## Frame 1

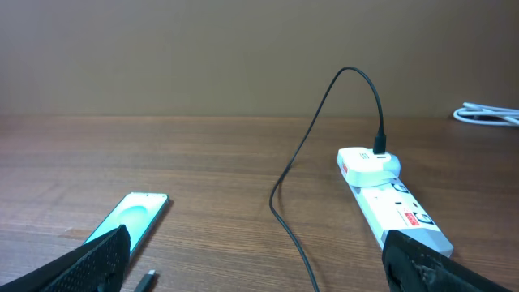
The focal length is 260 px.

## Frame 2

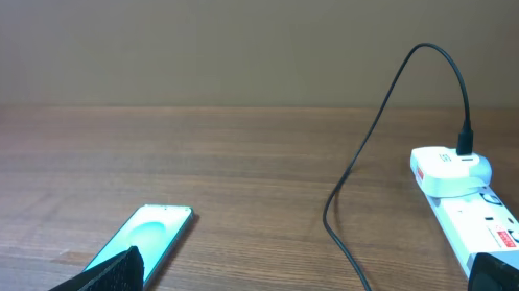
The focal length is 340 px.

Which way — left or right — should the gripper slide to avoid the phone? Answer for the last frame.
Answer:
Right
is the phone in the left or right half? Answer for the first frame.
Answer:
Left
